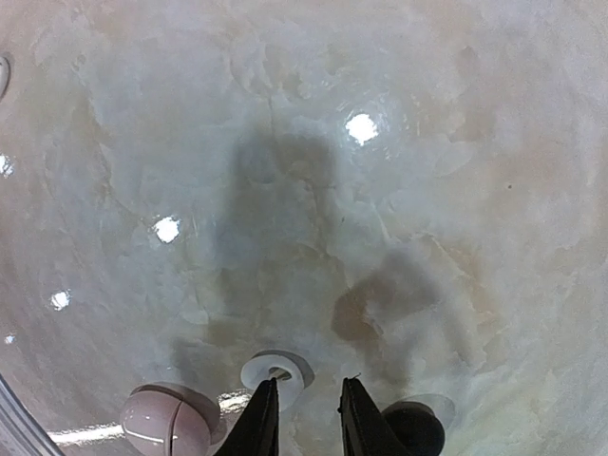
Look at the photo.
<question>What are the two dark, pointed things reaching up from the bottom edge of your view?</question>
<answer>They are the fingers of my gripper.</answer>
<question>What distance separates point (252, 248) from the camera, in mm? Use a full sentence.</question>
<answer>By my estimate, point (252, 248) is 124 mm from the camera.</answer>
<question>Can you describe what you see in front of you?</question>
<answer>I'm looking down at a glossy, marble-patterned surface in cream and grey, with bright light reflections and soft shadows on it. Near the bottom are a rounded pink object with a dark seam, a white ring-like object and a rounded black object, with my gripper's fingers reaching in from the bottom edge. A metallic strip crosses the lower left corner.</answer>
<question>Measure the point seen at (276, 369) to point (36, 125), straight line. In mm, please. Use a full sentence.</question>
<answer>In the real scene, the point seen at (276, 369) and point (36, 125) are separated by 167 mm, point to point.</answer>
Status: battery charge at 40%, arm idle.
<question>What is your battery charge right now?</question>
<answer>It's at 40%.</answer>
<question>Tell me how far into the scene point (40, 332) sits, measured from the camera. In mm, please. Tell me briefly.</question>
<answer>Point (40, 332) appears at a camera distance of 144 mm.</answer>
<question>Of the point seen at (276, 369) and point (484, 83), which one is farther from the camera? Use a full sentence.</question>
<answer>Comparing point (484, 83) with the point seen at (276, 369), the object at greater depth is the point seen at (276, 369).</answer>
